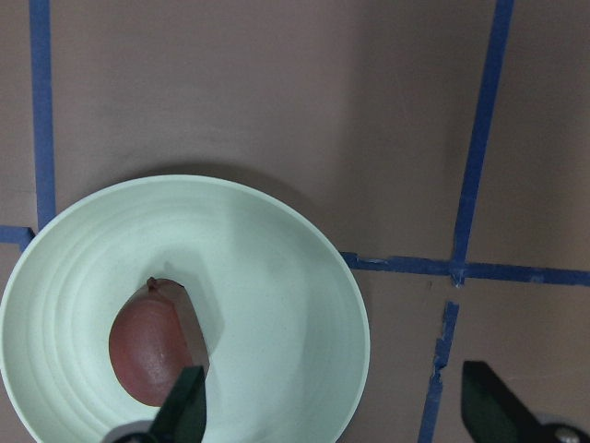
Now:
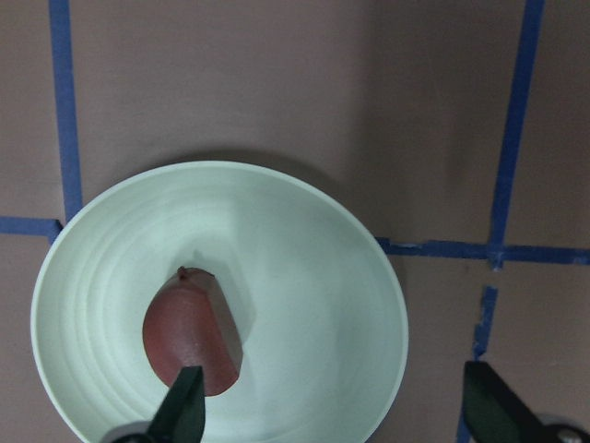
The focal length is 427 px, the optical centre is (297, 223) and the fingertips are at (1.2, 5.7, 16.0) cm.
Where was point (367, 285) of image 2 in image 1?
[332, 298]
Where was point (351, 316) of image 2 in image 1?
[317, 328]
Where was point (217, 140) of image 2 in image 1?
[192, 154]
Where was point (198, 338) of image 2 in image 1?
[164, 349]
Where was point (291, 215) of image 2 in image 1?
[262, 229]
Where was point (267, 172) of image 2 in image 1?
[239, 187]
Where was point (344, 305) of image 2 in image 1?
[310, 318]
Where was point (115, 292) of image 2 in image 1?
[85, 300]
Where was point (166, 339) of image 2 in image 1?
[132, 349]
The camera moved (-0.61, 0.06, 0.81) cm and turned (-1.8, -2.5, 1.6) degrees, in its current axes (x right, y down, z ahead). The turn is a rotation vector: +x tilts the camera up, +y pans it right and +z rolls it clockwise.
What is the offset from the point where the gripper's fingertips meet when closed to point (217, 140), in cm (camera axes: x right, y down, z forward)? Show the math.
In image 1: (192, 154)
Lens distortion: small
Without the rotation = (192, 154) rotated by (1.8, 2.5, -1.6) degrees = (209, 144)
Disparity in x = 209 - 217 = -8 px, too small to triangulate
Depth: about 22.8 cm
Right of the camera = (x - centre x) * depth / focal length = (217 - 297) * 22.8 / 427 = -4.3 cm
Down from the camera = (y - centre y) * depth / focal length = (140 - 223) * 22.8 / 427 = -4.4 cm
Offset = (right, down, depth) - fingertips = (-4.3, -4.4, 22.8) - (1.2, 5.7, 16.0) = (-5.5, -10.1, 6.8) cm
Between the fingers? no
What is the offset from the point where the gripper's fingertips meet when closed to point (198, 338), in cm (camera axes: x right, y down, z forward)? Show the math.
In image 1: (164, 349)
Lens distortion: small
Without the rotation = (164, 349) rotated by (1.8, 2.5, -1.6) degrees = (189, 336)
Disparity in x = 189 - 198 = -9 px, too small to triangulate
Depth: about 20.8 cm
Right of the camera = (x - centre x) * depth / focal length = (198 - 297) * 20.8 / 427 = -4.8 cm
Down from the camera = (y - centre y) * depth / focal length = (338 - 223) * 20.8 / 427 = 5.6 cm
Offset = (right, down, depth) - fingertips = (-4.8, 5.6, 20.8) - (1.2, 5.7, 16.0) = (-6.0, -0.1, 4.8) cm
Between the fingers? no
